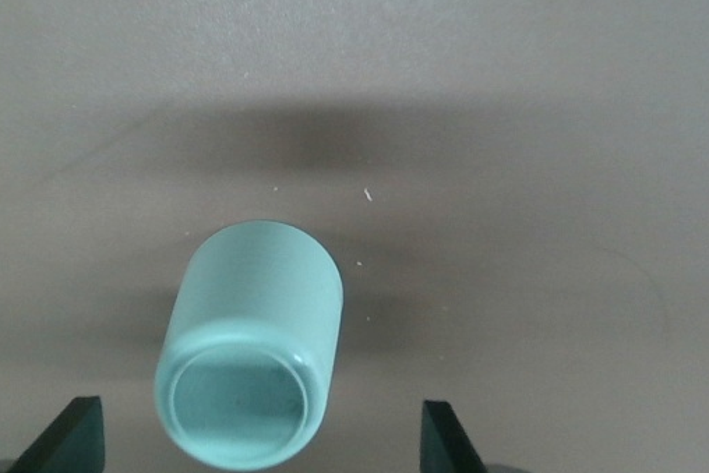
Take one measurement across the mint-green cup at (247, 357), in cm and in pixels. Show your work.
Actual size ~ 10.2 cm
Opposite edges: (224, 468), (276, 223)
Apparent size = sqrt((276 - 224)**2 + (468 - 223)**2) = 250 px
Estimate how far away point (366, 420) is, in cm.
26.9
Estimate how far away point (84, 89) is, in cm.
22.7
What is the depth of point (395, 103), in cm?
22.6
